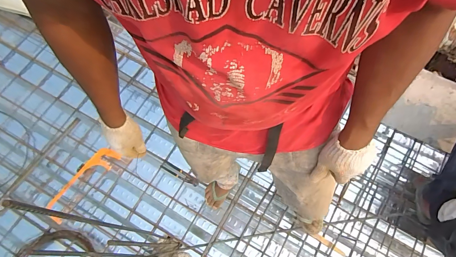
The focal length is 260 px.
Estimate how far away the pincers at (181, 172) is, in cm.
140.7
